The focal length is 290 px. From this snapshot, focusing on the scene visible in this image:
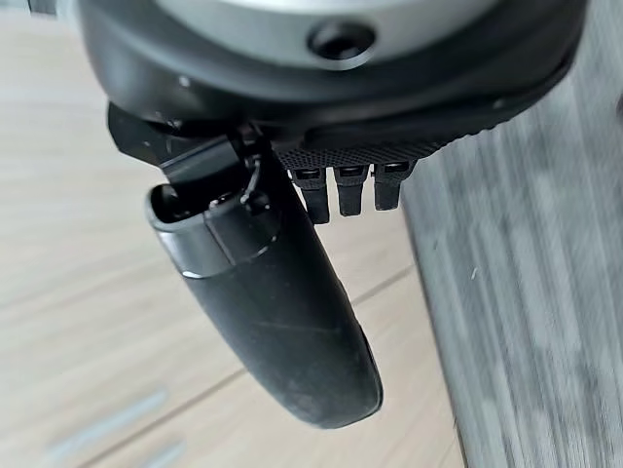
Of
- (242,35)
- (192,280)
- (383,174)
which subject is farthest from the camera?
(383,174)

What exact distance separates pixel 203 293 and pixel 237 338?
0.01 m

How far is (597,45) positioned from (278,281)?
0.67m

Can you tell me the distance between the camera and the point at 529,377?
0.65 m

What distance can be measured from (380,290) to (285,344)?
1.831 ft

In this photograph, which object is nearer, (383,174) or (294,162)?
(294,162)

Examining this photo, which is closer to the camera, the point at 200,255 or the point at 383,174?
the point at 200,255

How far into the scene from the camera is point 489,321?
68.0 cm

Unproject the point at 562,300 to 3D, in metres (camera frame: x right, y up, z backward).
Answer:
(0.486, -0.110, -0.568)

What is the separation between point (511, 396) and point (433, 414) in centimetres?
19.2

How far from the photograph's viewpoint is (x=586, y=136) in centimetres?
48.7

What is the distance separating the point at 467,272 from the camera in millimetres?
682

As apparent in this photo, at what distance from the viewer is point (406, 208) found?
0.74 metres

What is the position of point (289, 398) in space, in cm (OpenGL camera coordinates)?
(-0.6, -4.2, -8.0)

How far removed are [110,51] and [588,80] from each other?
2.229 ft

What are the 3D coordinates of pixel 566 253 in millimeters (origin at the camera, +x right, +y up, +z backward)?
(475, -19, -546)

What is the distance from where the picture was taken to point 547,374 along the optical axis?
0.62 m

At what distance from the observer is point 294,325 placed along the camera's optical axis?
68mm

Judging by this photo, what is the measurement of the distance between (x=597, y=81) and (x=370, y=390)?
0.65 m

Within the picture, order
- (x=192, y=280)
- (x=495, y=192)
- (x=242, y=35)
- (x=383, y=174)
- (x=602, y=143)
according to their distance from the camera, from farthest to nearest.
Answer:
(x=495, y=192) → (x=602, y=143) → (x=383, y=174) → (x=192, y=280) → (x=242, y=35)

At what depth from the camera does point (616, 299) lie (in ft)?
1.67

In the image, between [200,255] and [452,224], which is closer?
[200,255]

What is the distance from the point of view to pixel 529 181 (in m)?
0.56
